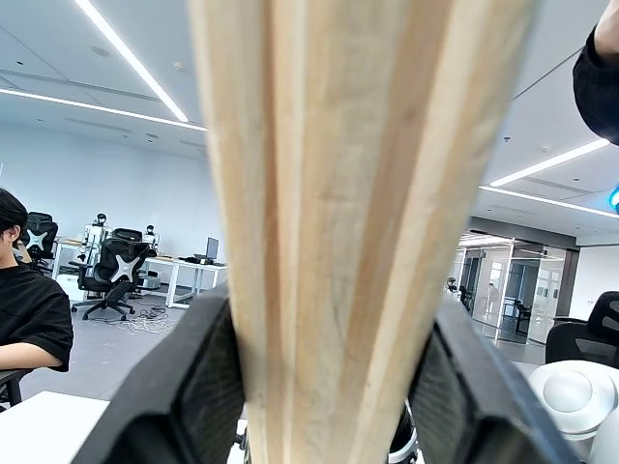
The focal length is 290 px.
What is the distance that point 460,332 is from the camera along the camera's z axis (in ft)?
0.209

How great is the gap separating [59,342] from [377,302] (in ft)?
3.908

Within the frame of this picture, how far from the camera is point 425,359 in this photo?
0.223 ft

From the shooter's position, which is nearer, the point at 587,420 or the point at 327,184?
the point at 327,184

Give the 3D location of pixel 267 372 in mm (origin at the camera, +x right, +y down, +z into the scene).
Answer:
(-12, 29, 72)

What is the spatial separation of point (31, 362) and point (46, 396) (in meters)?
0.377

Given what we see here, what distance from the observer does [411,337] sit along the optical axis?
0.064 m

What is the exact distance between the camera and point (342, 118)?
4.6 cm

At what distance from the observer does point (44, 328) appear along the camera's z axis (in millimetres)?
889

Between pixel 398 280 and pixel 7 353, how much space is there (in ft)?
3.854

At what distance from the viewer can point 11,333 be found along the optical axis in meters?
0.851

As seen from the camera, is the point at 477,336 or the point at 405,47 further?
the point at 477,336

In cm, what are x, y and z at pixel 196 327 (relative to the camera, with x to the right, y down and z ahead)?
(-2.7, 1.6, 6.4)

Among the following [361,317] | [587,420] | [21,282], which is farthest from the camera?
[21,282]

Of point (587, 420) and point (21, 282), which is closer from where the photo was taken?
point (587, 420)

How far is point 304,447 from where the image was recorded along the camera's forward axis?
0.082 metres

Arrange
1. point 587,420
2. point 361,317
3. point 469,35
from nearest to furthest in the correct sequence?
1. point 469,35
2. point 361,317
3. point 587,420

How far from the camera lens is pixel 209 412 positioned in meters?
0.060

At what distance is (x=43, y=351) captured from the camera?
85.4 centimetres

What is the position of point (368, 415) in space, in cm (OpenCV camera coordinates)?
(1.3, 4.2, 7.5)

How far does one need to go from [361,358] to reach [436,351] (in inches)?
0.64

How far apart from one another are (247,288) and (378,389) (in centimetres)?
4.0
